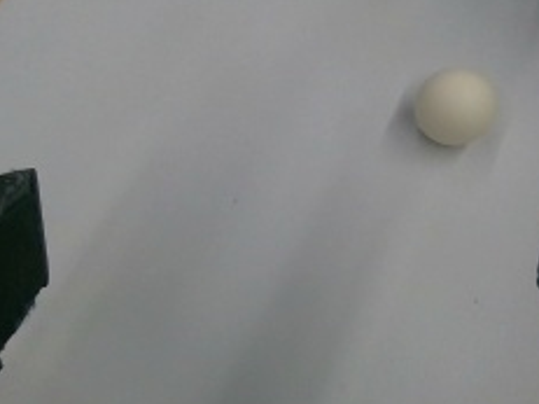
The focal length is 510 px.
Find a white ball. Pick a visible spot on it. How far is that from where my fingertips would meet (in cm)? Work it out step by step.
Where the fingertips would meet: pixel (290, 187), depth ~ 11.4 cm
White ball: pixel (456, 106), depth ~ 25.1 cm
Forward = object depth - fingertip depth = 25.1 - 11.4 = 13.7 cm
Right of the fingertips ~ 9.4 cm
Down from the fingertips ~ -3.1 cm
Total distance = sqrt(forward**2 + right**2 + down**2) = sqrt(13.7**2 + 9.4**2 + (-3.1)**2) = 16.9 cm
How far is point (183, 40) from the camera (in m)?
0.347
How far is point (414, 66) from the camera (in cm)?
31.1
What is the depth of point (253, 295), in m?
0.252
